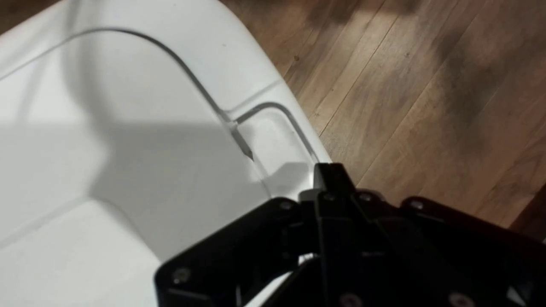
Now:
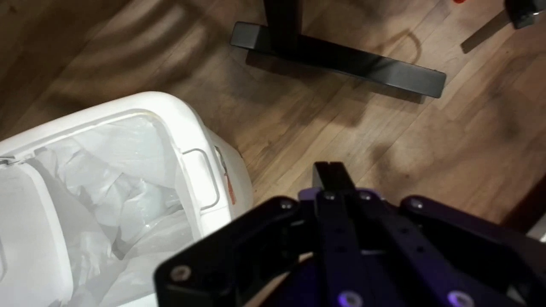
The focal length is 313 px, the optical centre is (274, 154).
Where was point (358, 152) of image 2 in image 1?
[421, 48]
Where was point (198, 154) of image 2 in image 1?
[277, 116]
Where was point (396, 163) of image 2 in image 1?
[474, 54]
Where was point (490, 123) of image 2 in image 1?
out of view
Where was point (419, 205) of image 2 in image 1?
on the gripper
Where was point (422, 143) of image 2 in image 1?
[508, 19]
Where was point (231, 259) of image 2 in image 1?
on the gripper
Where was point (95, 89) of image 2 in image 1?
hidden
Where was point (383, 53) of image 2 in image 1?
out of view
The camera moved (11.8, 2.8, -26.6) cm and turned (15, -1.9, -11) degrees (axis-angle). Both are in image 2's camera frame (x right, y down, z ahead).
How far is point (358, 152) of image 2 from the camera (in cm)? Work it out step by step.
In image 1: (421, 48)
Lens distortion: small
With the camera's turn undone = (421, 48) rotated by (-15, 1.9, 11) degrees = (437, 162)
Parallax in x = 437 - 358 = 79 px
Pixels from centre = 437 - 274 = 163 px
Depth = (focal length * move right - pixels from centre * move ahead) / parallax = (313 * 11.8 - 163 * (-26.6)) / 79 = (3693.4 - (-4335.8)) / 79 = 8029.2 / 79 = 101.6 cm
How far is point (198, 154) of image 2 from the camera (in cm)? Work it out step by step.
In image 1: (277, 116)
Lens distortion: small
With the camera's turn undone = (277, 116) rotated by (-15, 1.9, 11) degrees = (287, 200)
Parallax in x = 287 - 198 = 89 px
Pixels from centre = 287 - 274 = 13 px
Depth = (focal length * move right - pixels from centre * move ahead) / parallax = (313 * 11.8 - 13 * (-26.6)) / 89 = (3693.4 - (-345.8)) / 89 = 4039.2 / 89 = 45.4 cm
